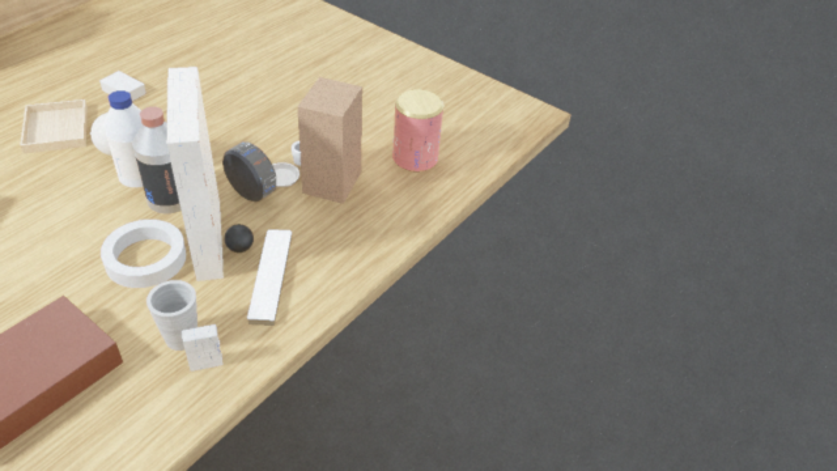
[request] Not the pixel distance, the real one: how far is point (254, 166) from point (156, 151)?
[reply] approx. 5.2 inches
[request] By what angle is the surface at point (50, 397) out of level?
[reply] approx. 89 degrees
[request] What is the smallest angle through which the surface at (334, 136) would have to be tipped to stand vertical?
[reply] approx. 0 degrees
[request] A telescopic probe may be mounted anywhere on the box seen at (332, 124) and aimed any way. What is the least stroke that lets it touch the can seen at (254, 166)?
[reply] approx. 1.5 inches
